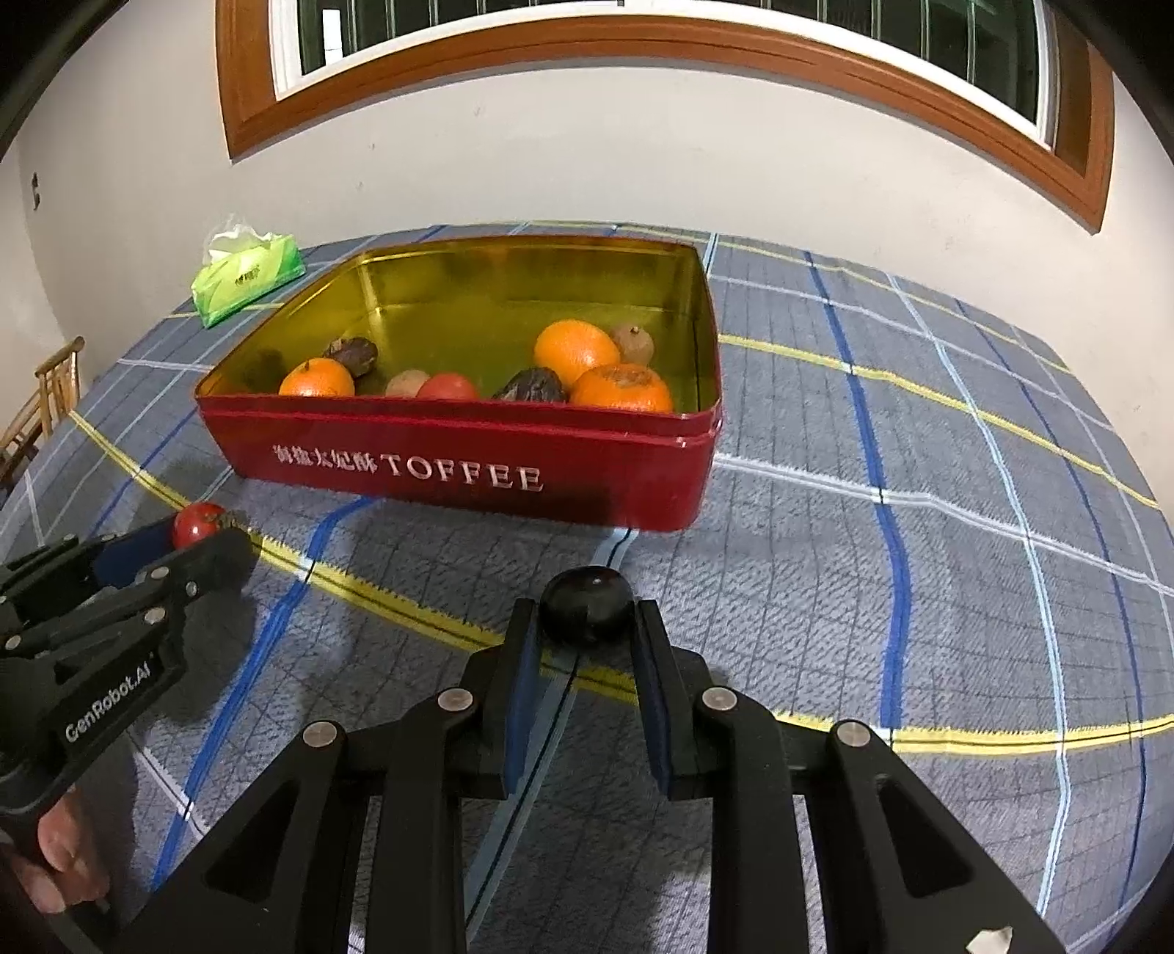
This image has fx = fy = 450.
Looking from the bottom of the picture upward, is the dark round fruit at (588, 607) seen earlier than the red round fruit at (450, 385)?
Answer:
yes
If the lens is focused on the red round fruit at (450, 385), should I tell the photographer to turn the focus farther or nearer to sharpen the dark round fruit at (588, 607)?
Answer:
nearer
